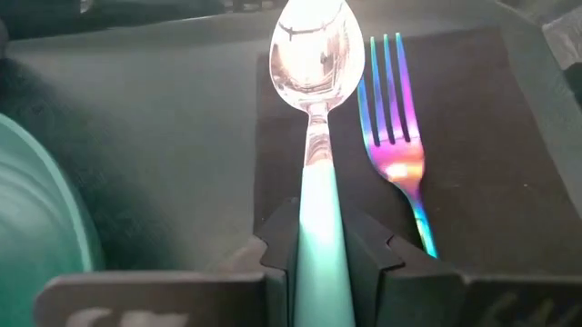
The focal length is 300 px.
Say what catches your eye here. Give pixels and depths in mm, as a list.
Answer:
- black napkin [473, 136]: 119 mm
- rainbow fork [398, 149]: 123 mm
- spoon [317, 54]: 131 mm

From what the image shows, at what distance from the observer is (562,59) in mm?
127

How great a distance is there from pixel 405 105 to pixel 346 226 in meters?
0.072

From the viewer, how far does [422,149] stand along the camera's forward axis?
0.396 feet

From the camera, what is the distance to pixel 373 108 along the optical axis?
133 millimetres

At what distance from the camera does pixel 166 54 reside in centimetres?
17.1

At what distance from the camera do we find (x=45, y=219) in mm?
123

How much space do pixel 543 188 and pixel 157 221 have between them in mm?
154

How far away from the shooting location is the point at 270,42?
16.3 cm

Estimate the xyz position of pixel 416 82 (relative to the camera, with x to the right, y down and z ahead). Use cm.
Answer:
(5.7, -3.7, 13.4)

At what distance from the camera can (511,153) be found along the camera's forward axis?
0.114m

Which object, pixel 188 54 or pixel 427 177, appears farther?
pixel 188 54

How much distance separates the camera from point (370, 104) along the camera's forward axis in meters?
0.134

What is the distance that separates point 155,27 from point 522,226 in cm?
21.0

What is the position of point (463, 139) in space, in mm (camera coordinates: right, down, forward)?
(70, -10, 119)

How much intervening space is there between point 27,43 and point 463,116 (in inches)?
10.20

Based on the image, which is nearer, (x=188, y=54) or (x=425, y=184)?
(x=425, y=184)

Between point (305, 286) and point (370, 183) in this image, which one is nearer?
point (305, 286)
